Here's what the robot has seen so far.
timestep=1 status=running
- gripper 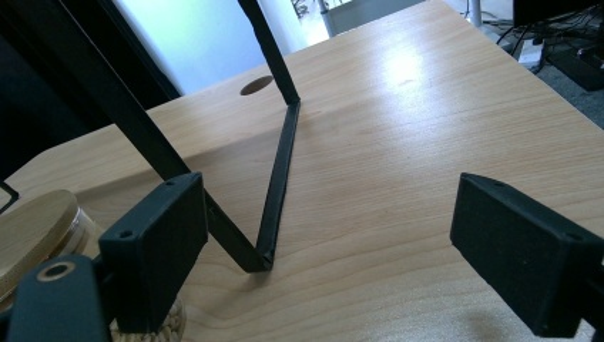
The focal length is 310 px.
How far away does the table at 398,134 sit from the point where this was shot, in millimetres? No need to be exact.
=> 213
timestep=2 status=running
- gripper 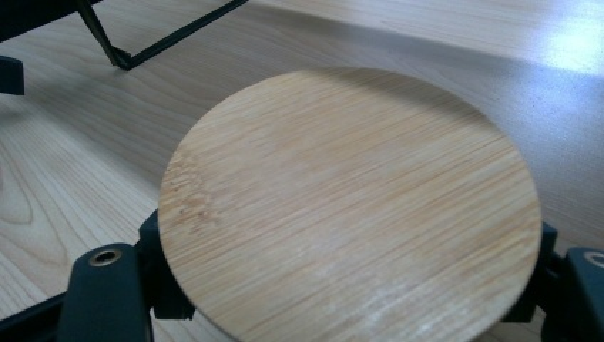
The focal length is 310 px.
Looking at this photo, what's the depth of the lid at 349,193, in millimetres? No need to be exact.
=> 50
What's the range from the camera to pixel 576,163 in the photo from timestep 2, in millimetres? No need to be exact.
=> 160
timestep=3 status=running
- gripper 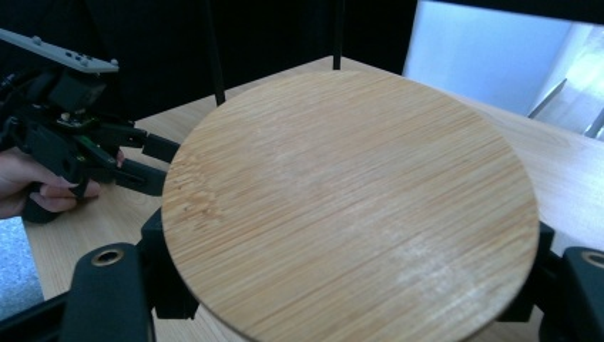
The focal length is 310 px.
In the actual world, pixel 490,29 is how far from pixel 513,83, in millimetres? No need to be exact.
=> 297
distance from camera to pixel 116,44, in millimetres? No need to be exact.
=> 1026
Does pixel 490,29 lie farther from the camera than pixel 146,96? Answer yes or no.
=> yes
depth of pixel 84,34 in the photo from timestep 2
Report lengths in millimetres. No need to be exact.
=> 306
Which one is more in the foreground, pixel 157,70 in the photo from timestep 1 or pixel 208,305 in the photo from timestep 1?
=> pixel 208,305 in the photo from timestep 1
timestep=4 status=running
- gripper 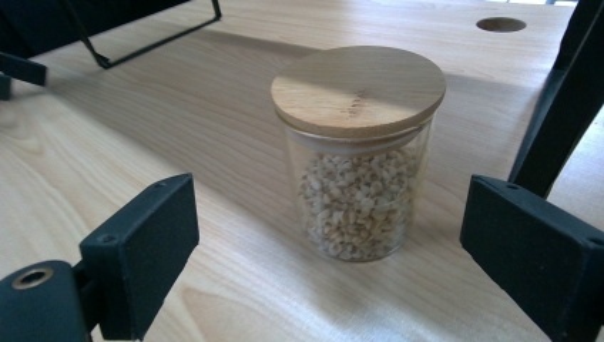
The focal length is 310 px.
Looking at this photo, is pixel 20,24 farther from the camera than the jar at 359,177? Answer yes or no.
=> yes
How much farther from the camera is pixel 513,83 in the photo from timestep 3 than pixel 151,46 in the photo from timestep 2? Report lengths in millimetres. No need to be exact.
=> 1293
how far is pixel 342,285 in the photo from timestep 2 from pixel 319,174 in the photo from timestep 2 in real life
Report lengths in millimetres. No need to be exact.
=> 19
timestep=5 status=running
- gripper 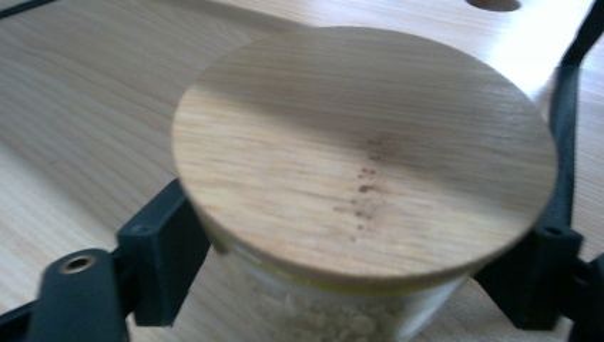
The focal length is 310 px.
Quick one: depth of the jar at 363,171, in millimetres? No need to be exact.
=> 43
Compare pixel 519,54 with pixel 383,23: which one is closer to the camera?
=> pixel 519,54
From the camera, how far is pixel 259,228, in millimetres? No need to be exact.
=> 38
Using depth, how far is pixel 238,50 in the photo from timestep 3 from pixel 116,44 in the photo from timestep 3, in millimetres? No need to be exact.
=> 488
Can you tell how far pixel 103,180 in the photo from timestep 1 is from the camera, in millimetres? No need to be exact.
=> 368
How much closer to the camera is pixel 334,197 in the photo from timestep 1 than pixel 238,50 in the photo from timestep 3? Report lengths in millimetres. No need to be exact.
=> 1165
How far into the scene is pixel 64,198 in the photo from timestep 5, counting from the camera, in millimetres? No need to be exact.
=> 148
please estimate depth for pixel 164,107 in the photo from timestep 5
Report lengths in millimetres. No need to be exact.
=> 195
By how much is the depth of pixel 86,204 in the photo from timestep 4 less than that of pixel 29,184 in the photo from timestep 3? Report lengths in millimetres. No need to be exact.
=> 71
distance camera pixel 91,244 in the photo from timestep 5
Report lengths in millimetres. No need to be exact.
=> 132
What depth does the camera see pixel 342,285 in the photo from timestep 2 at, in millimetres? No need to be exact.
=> 41
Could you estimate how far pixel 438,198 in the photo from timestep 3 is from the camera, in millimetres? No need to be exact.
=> 72
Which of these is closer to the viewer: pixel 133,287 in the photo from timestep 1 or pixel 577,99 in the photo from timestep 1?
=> pixel 133,287 in the photo from timestep 1
